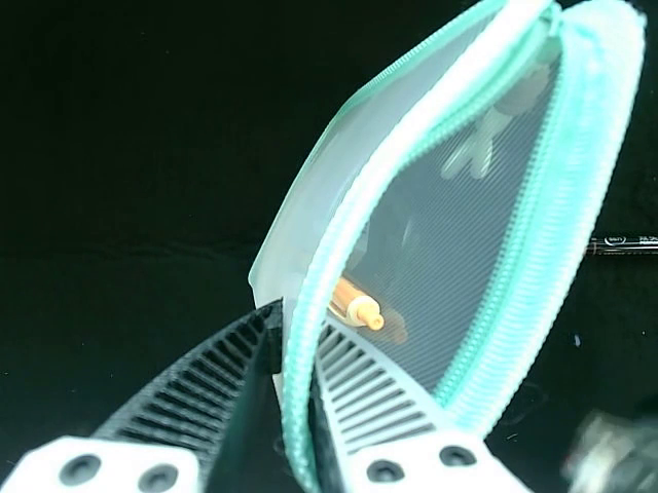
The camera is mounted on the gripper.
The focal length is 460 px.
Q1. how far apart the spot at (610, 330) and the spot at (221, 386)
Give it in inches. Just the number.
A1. 9.4

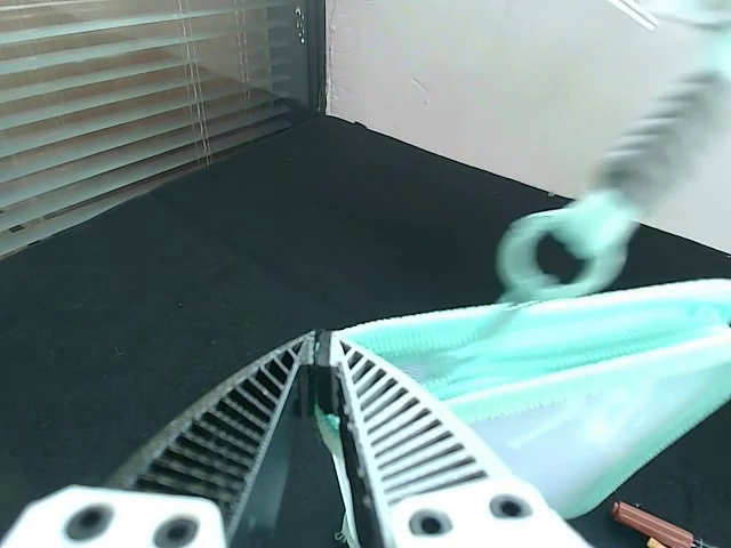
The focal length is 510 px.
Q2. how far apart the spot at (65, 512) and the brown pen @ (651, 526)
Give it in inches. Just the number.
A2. 12.5

